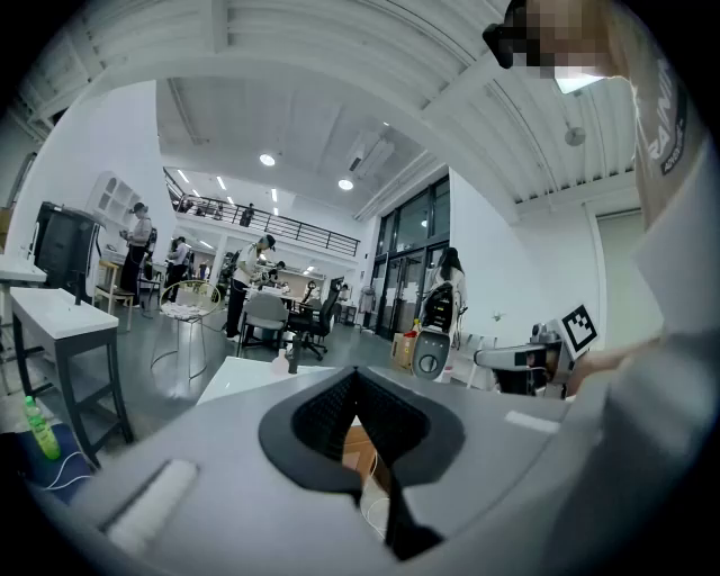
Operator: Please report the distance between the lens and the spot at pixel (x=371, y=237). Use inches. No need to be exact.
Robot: 243 in
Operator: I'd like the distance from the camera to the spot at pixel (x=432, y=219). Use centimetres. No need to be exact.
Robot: 411 cm
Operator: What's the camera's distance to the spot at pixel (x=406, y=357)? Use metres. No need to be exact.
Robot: 2.51 m
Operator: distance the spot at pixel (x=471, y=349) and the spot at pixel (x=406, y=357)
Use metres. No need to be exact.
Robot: 0.99 m
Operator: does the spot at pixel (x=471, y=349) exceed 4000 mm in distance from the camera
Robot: no
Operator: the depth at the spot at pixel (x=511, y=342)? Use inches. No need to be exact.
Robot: 67 in
